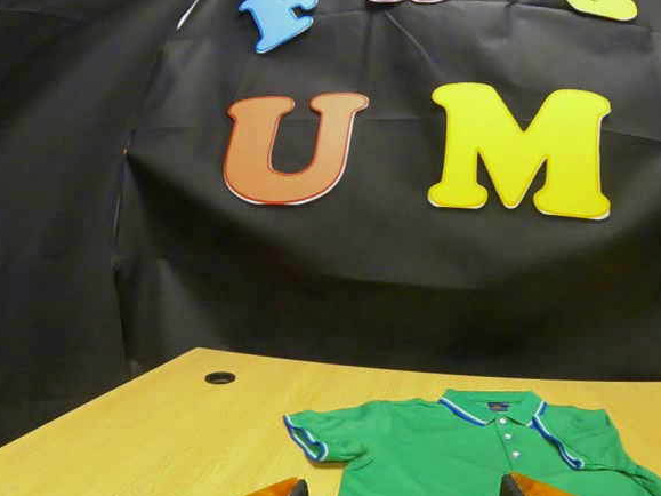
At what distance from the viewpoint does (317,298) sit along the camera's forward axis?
0.74 m

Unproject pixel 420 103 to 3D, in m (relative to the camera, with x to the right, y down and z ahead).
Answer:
(0.166, -0.347, 0.692)

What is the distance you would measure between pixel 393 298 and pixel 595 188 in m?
0.47

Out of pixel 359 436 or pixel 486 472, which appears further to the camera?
pixel 359 436

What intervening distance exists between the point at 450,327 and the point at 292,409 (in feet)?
1.16

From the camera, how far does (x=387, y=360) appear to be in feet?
2.29

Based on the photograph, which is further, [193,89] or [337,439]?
[193,89]

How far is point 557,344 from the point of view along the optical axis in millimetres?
586

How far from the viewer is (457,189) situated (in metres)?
0.65

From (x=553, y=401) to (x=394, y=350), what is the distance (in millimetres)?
333

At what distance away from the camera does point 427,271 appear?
0.67 metres

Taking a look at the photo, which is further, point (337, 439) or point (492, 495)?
point (337, 439)

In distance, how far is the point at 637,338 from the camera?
1.731ft

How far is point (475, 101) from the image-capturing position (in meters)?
0.64

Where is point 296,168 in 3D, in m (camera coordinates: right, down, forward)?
(-0.076, -0.190, 0.755)

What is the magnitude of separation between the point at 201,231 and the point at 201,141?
0.25 metres

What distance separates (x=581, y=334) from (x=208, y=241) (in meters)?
0.82

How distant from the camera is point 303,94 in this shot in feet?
2.54

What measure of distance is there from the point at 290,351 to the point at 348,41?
0.82 metres

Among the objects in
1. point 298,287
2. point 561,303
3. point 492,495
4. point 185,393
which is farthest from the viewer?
point 298,287

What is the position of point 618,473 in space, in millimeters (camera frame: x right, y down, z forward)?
(305, 268, 229)

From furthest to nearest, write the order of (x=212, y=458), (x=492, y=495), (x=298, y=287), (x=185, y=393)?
(x=298, y=287) > (x=185, y=393) > (x=212, y=458) > (x=492, y=495)

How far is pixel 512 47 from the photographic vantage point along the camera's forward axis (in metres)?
0.61
